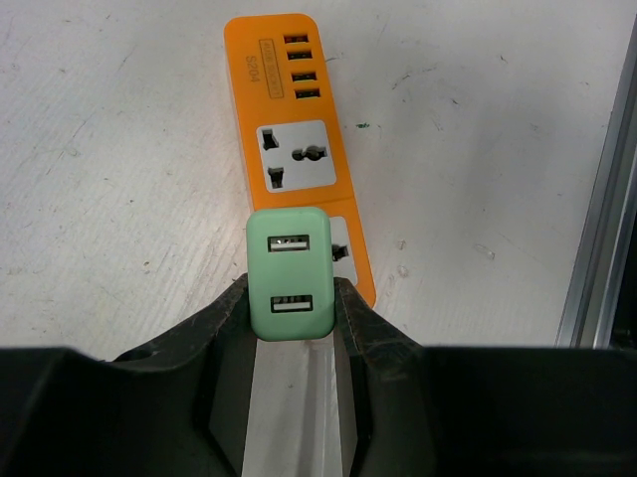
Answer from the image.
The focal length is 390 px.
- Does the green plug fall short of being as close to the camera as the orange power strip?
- No
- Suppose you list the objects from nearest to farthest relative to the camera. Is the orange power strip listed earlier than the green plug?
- No
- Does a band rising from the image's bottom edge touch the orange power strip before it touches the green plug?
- No
